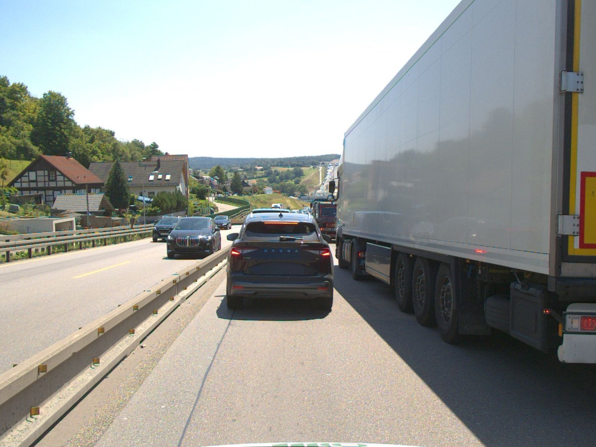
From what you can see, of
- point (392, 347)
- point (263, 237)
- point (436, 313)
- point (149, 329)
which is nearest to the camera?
point (392, 347)

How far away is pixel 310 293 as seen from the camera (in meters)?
9.30

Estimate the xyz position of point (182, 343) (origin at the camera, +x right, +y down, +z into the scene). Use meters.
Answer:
(-1.43, 1.41, 7.42)

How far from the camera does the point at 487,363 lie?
21.4ft

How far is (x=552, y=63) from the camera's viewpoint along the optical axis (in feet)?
15.9

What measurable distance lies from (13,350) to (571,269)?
6136 mm

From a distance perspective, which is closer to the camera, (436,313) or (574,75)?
(574,75)

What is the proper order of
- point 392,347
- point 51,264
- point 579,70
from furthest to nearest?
1. point 51,264
2. point 392,347
3. point 579,70

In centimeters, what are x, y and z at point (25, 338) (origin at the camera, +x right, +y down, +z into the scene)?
(-358, 143, 786)

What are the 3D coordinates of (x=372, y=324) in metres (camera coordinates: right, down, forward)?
(1.09, 1.42, 8.87)

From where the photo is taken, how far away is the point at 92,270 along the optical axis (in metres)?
18.4

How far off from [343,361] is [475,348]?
5.61 ft

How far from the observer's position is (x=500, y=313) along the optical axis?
6.76 m

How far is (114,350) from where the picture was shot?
6.27 metres

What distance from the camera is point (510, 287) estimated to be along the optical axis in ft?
22.0

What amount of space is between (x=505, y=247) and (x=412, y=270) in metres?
4.27

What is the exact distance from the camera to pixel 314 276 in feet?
30.7

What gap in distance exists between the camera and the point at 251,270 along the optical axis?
9.35 m

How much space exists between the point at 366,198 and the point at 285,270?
5098 mm

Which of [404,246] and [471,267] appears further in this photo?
[404,246]

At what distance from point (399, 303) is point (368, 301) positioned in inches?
23.5

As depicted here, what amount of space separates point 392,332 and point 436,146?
249cm
